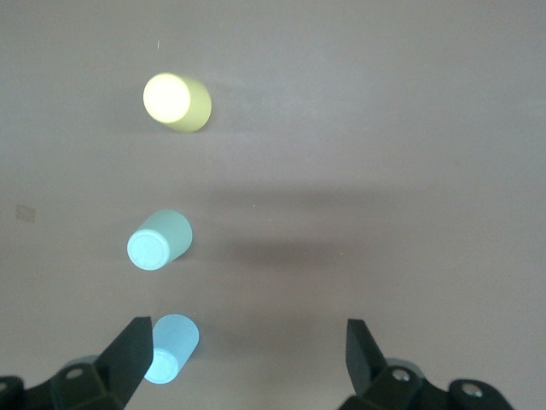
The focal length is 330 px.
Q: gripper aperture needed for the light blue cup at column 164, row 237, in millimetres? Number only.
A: 65
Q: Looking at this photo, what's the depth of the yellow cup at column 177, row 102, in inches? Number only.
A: 15.4
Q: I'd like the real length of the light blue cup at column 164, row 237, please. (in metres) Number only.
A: 0.099
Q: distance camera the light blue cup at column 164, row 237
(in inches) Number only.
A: 16.8
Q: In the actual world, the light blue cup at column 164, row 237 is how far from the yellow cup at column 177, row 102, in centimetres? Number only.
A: 17.0
